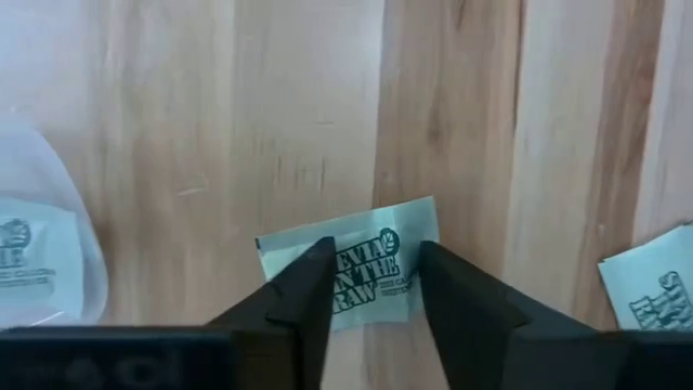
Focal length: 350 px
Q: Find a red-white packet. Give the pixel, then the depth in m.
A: red-white packet not found
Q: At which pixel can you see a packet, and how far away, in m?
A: [354, 270], 0.111 m
